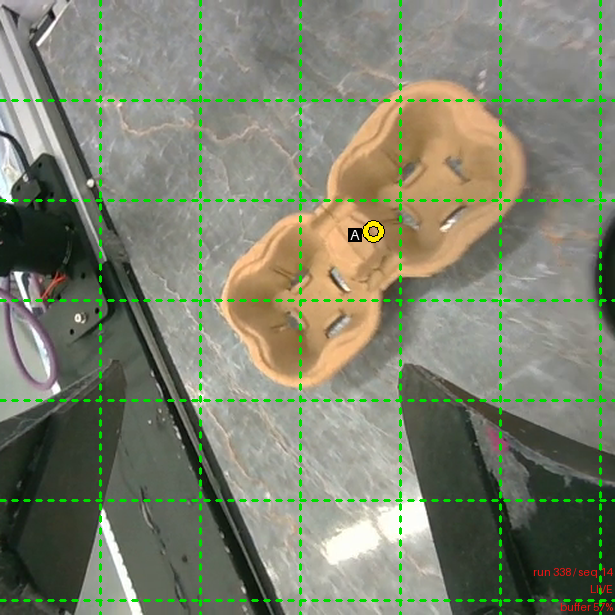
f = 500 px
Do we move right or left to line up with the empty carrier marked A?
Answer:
Right.
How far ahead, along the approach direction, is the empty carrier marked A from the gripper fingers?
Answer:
About 0.161 metres.
